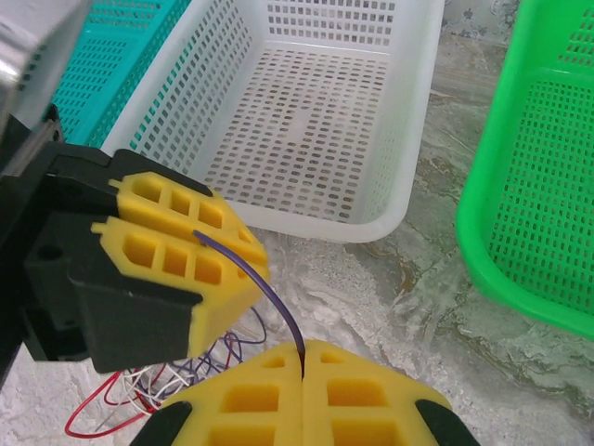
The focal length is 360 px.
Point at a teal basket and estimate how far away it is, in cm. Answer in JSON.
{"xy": [124, 32], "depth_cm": 54.1}
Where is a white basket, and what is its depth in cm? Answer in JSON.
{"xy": [288, 104], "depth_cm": 44.9}
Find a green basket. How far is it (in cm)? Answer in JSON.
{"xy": [524, 225], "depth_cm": 35.0}
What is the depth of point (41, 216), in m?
0.110
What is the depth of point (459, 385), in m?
0.300
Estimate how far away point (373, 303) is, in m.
0.337
